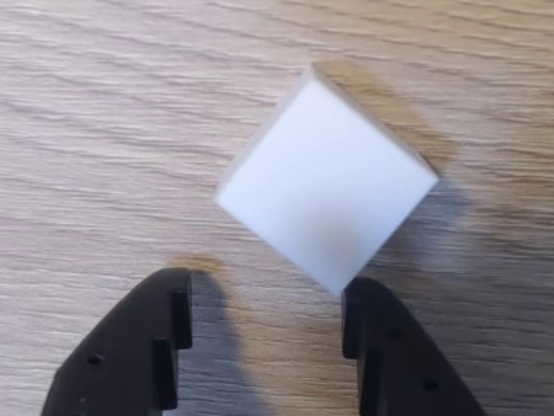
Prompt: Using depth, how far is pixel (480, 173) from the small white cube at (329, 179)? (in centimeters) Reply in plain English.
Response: Measured in 3D, the distance from pixel (480, 173) to the small white cube at (329, 179) is 3.2 cm.

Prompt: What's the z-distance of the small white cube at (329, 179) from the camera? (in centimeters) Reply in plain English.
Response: The range from the camera to the small white cube at (329, 179) is 10.4 cm.

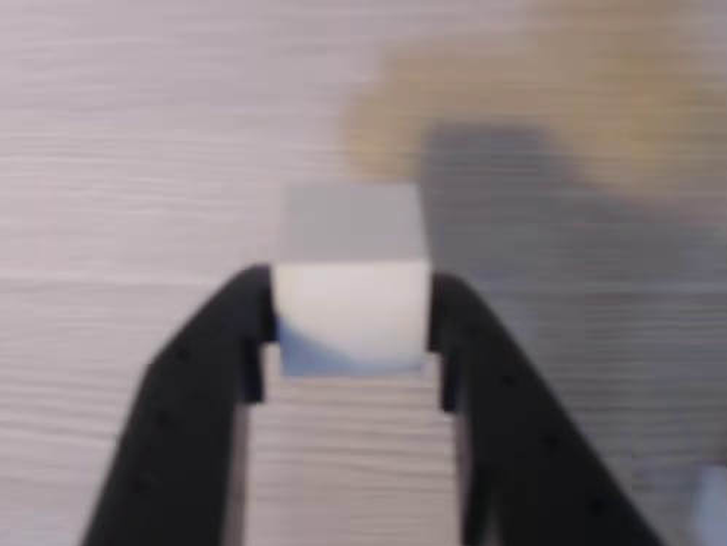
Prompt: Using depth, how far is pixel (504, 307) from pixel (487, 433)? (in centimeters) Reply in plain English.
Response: Measured in 3D, the distance from pixel (504, 307) to pixel (487, 433) is 9.8 cm.

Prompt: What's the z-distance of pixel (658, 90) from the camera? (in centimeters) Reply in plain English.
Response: The range from the camera to pixel (658, 90) is 16.9 cm.

